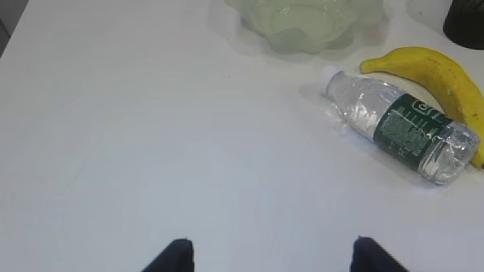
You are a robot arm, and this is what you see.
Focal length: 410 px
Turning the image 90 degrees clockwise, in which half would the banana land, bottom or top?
bottom
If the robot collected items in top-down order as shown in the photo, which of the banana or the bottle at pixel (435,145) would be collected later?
the bottle
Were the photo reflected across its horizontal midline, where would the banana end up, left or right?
right
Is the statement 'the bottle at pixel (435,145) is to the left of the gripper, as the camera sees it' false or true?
false
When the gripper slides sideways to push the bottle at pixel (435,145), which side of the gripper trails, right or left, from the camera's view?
left
